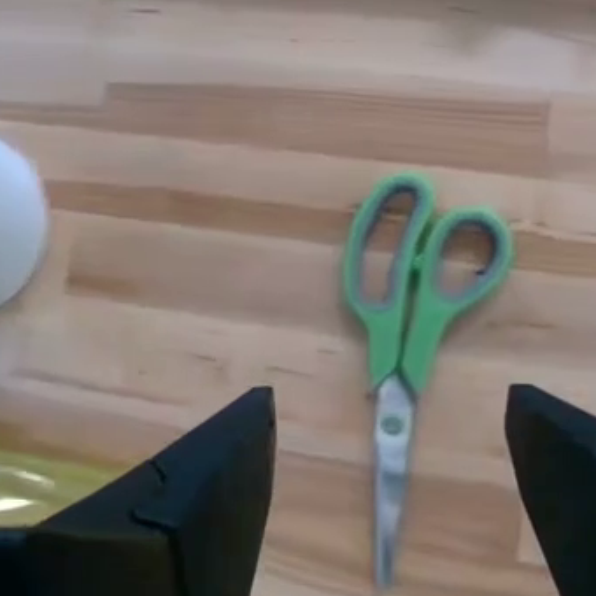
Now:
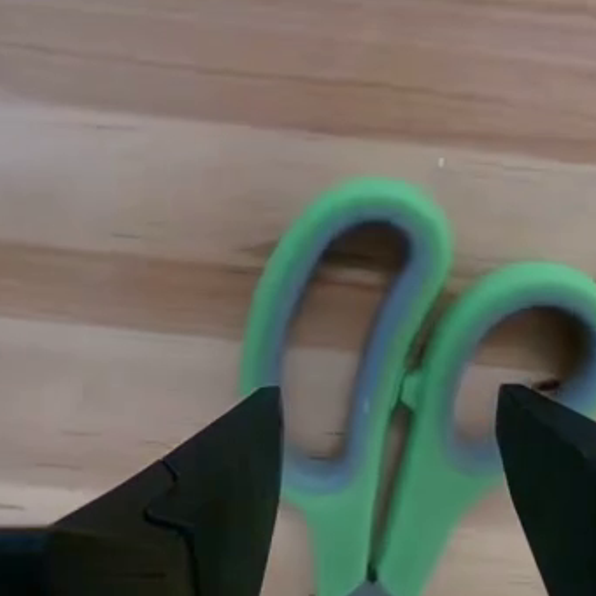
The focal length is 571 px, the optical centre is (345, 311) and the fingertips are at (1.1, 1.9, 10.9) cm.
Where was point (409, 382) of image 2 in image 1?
[416, 258]
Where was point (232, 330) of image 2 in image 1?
[341, 241]
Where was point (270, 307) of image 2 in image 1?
[358, 229]
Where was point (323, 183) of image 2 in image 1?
[384, 174]
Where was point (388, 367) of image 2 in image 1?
[408, 256]
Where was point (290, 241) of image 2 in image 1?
[368, 199]
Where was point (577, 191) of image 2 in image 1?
[489, 183]
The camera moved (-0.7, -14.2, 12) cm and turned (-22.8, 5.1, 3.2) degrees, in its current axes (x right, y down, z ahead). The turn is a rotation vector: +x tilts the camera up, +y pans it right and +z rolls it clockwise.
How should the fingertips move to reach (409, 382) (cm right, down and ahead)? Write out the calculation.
Match in image 1: (416, 258)
Lens distortion: small
With the camera's turn undone = (416, 258) rotated by (22.8, -5.1, -3.2) degrees = (360, 4)
Parallax in y = 4 − 382 = -378 px
Pixels from centre = 4 − 311 = -307 px
Depth = (focal length × move down − pixels from centre × move ahead) / parallax = (571 × (-14.2) − (-307) × 12) / (-378) = (-8108.2 − (-3684)) / (-378) = -4424.2 / (-378) = 11.7 cm
Right of the camera = (x − centre x) × depth / focal length = (409 − 345) × 11.7 / 571 = 1.3 cm
Down from the camera = (y − centre y) × depth / focal length = (382 − 311) × 11.7 / 571 = 1.5 cm
Offset = (right, down, depth) − fingertips = (1.3, 1.5, 11.7) − (1.1, 1.9, 10.9) = (0.2, -0.4, 0.8) cm
Would the fingertips close on that exact spot? maybe
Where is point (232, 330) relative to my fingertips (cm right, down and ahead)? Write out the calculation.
Match in image 1: (341, 241)
Lens distortion: small
With the camera's turn undone = (341, 241) rotated by (22.8, -5.1, -3.2) degrees = (273, -15)
Parallax in y = -15 − 330 = -345 px
Pixels from centre = -15 − 311 = -326 px
Depth = (focal length × move down − pixels from centre × move ahead) / parallax = (571 × (-14.2) − (-326) × 12) / (-345) = (-8108.2 − (-3912)) / (-345) = -4196.2 / (-345) = 12.2 cm
Right of the camera = (x − centre x) × depth / focal length = (232 − 345) × 12.2 / 571 = -2.4 cm
Down from the camera = (y − centre y) × depth / focal length = (330 − 311) × 12.2 / 571 = 0.4 cm
Offset = (right, down, depth) − fingertips = (-2.4, 0.4, 12.2) − (1.1, 1.9, 10.9) = (-3.5, -1.5, 1.3) cm
Would the fingertips close on that exact spot? no
